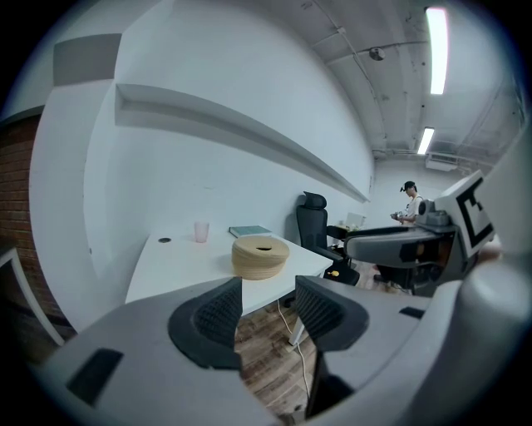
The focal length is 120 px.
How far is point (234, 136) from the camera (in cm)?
74.0
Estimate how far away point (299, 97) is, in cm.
83.1
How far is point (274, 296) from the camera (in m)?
0.325
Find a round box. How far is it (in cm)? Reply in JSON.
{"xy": [259, 255], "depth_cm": 37.7}
